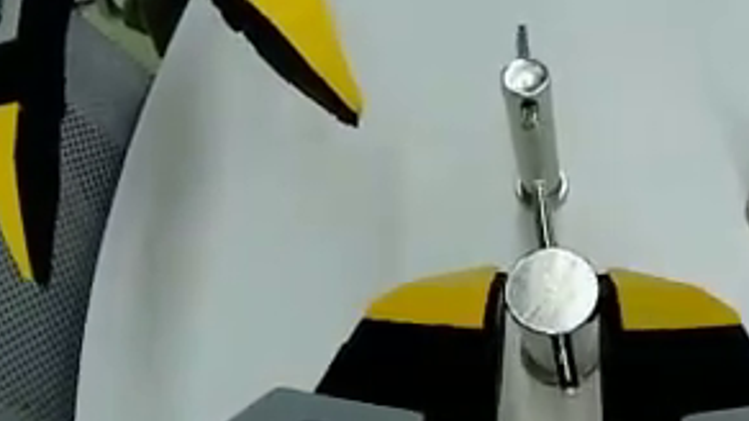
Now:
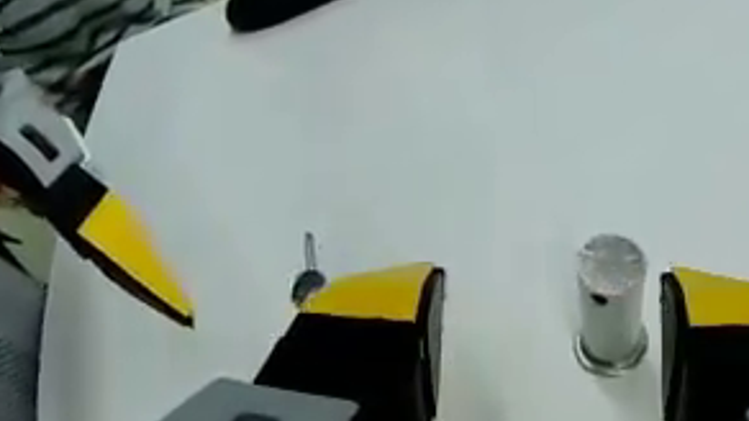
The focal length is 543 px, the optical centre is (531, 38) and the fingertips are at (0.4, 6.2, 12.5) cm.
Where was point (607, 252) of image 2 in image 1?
out of view
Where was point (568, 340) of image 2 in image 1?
[739, 199]
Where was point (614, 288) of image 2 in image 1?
out of view
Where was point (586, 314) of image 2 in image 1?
out of view
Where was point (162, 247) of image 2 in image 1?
[341, 28]
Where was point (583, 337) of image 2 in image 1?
out of view
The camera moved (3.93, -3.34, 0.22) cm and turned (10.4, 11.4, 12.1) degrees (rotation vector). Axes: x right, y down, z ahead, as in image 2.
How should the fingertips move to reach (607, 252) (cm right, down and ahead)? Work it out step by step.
Match in image 1: out of view, so can't triangulate
Depth by eye ≈ 13.9 cm
Right of the camera ≈ 2.1 cm
Down from the camera ≈ 5.8 cm
From the fingertips = (right, down, depth) - fingertips = (2.1, 5.8, 13.9) - (0.4, 6.2, 12.5) = (1.7, -0.4, 1.4) cm
Between the fingers? maybe
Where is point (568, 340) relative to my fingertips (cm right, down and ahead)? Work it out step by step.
Match in image 1: (739, 199)
Lens distortion: too large to triangulate
Depth by eye ≈ 17.8 cm
Right of the camera ≈ 1.3 cm
Down from the camera ≈ 11.1 cm
From the fingertips = (right, down, depth) - fingertips = (1.3, 11.1, 17.8) - (0.4, 6.2, 12.5) = (0.9, 4.9, 5.3) cm
Between the fingers? no
